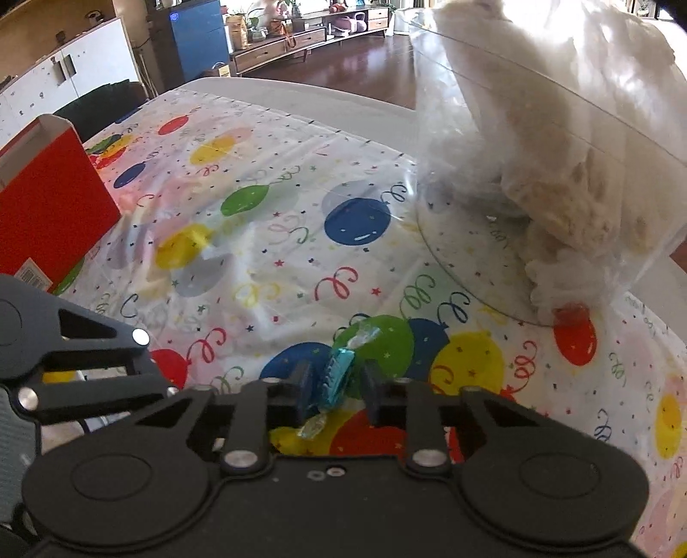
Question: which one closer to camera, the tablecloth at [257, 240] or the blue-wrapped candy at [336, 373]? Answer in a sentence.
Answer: In the comparison between the tablecloth at [257, 240] and the blue-wrapped candy at [336, 373], the closer to the camera is the blue-wrapped candy.

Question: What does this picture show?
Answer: A black gripper holds a small item in a shiny blue wrapper over a table with a balloon-print cover, near a red box and a clear container lined with a plastic bag.

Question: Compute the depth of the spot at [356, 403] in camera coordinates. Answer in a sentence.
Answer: The camera is separated from the spot at [356, 403] by 15.9 centimeters.

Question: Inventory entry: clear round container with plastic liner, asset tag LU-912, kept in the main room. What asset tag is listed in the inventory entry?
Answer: LU-912

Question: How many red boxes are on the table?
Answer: There is one red box on the table.

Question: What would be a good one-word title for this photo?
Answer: Grasping

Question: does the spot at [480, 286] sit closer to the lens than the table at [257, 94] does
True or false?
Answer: true

